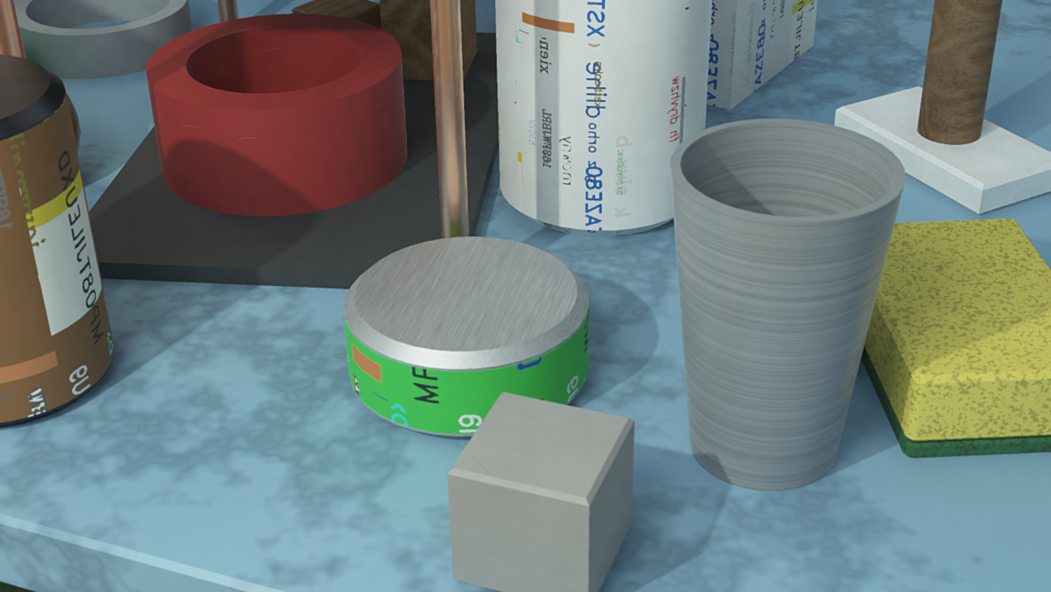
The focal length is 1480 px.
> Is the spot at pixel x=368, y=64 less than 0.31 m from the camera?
no
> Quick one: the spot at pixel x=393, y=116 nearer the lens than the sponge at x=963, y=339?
no
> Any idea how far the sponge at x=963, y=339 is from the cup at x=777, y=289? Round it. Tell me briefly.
Close to 0.10 m.
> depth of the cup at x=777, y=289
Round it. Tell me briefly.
Close to 0.42 m.
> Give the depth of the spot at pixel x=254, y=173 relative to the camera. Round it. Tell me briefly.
0.61 m or so.
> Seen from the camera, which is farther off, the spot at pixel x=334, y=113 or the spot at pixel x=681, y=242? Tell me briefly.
the spot at pixel x=334, y=113
